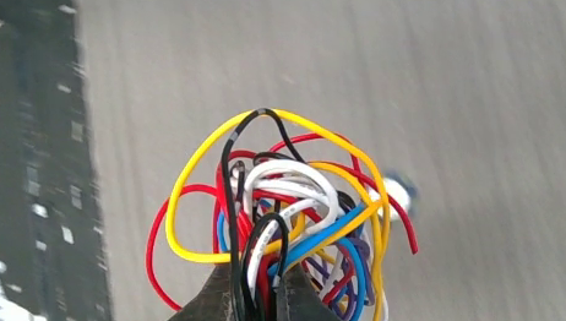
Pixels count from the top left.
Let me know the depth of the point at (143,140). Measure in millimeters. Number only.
441
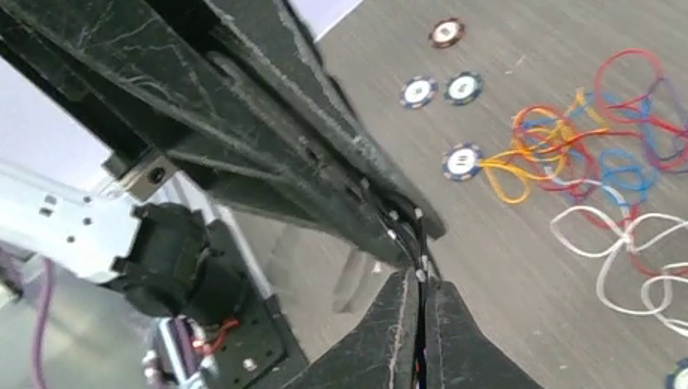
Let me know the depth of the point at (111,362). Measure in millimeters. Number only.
728
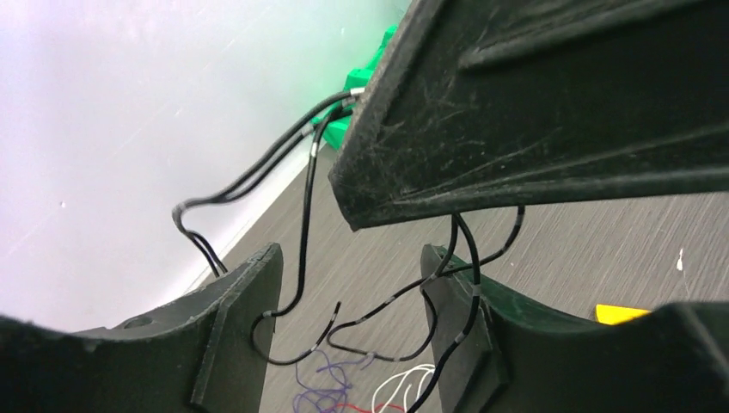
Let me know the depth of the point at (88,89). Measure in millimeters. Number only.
462
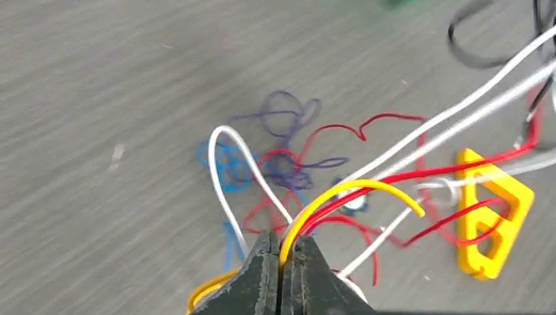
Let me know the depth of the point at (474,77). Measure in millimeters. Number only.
552
